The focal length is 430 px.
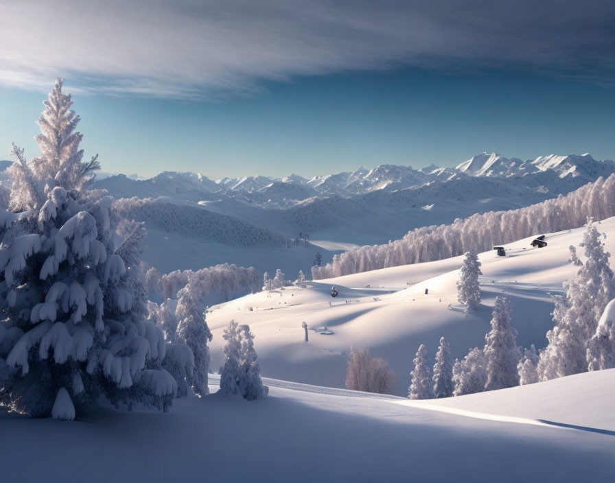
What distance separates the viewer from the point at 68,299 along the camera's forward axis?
8664 millimetres

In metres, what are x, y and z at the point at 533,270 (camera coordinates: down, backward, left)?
(5.17, -76.06, -40.09)

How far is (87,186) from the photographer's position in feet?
33.9

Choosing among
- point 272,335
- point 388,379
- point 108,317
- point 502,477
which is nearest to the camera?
point 502,477

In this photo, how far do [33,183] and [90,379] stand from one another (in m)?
4.51

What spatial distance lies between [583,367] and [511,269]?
53347 millimetres

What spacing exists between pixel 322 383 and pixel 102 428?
36828mm

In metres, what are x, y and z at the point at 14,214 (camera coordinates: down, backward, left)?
(-0.57, -8.97, 6.13)

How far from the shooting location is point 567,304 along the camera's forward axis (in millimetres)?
33812

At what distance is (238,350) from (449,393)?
98.4ft

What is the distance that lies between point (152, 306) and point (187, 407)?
9043 mm

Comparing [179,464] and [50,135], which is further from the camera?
[50,135]

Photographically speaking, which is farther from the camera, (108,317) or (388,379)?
(388,379)

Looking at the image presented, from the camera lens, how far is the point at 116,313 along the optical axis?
983 centimetres

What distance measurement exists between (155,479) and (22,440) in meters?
2.54

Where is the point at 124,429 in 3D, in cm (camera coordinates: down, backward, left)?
(399, -909, 387)

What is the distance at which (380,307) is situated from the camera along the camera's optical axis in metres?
59.2

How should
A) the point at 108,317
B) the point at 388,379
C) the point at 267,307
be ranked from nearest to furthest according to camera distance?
the point at 108,317 → the point at 388,379 → the point at 267,307

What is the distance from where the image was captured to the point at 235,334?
14.0m

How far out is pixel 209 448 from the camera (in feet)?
29.1

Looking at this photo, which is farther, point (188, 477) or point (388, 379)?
point (388, 379)

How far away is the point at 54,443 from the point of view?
7859 mm

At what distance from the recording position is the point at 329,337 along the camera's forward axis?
52031mm
